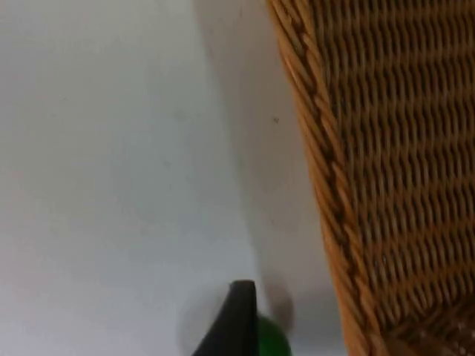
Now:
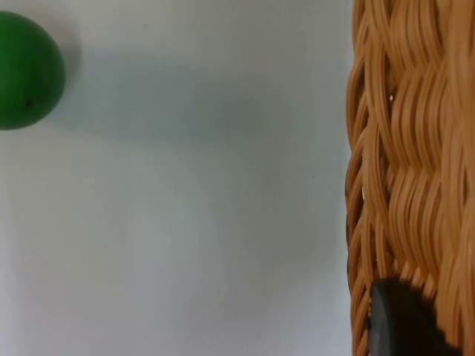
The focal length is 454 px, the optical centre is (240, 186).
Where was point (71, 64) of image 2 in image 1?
[285, 309]
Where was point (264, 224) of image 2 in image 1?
out of view
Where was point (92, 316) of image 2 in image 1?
out of view
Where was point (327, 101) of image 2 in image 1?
out of view
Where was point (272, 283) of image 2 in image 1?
out of view
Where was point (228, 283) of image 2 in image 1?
out of view
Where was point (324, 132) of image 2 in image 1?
out of view
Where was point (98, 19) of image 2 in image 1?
[298, 264]
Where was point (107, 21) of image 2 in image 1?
[306, 262]
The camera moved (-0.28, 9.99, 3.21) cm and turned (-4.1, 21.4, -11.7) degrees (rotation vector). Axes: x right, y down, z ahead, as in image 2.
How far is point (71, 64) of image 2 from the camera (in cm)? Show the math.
Match in image 1: (285, 309)
Lens distortion: small
With the camera's turn undone = (285, 309) rotated by (4.1, -21.4, 11.7) degrees = (90, 268)
Parallax in y = 268 - 64 = 204 px
Pixels from centre = 268 - 186 = 82 px
Depth = (focal length * move down - pixels from centre * move ahead) / parallax = (454 * 9.99 - 82 * 3.21) / 204 = (4535.46 - 263.22) / 204 = 4272.24 / 204 = 20.9 cm
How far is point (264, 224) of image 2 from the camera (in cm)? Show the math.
Match in image 1: out of view, so can't triangulate
Estimated depth: about 28.4 cm
